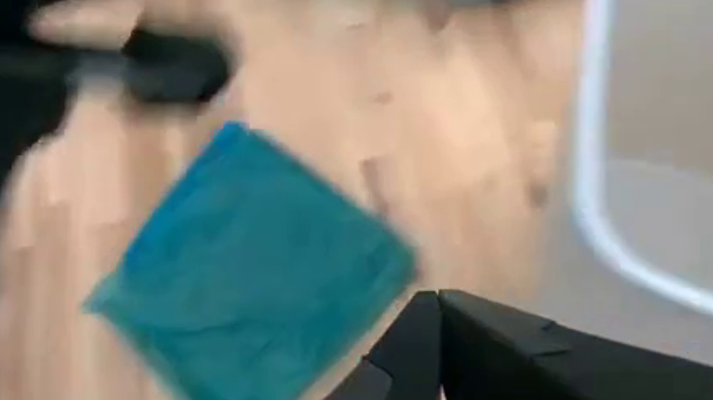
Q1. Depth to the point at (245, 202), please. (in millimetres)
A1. 488

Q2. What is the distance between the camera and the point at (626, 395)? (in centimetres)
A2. 5.5

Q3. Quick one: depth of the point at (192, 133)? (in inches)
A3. 21.3

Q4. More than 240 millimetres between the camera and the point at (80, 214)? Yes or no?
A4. Yes.

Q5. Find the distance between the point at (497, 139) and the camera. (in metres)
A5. 0.480

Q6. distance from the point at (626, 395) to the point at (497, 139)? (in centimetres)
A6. 44.3

